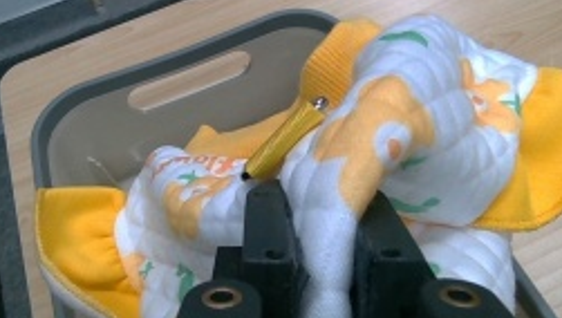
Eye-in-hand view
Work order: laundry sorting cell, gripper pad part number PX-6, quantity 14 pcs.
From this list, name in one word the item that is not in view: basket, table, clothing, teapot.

Teapot

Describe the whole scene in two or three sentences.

A black gripper is pinching a white quilted garment with orange and green patterns and yellow ribbed trim. The fabric is bunched up in and over a grey basket on a light wood-look surface. A small yellow cylindrical object with a dark tip and a metallic end rests against the fabric.

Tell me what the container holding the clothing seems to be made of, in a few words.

Grey plastic

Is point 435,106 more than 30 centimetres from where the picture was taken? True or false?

False

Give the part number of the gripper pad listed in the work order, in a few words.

PX-6

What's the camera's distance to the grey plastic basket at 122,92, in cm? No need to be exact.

30 centimetres

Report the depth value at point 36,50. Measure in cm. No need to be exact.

135 centimetres

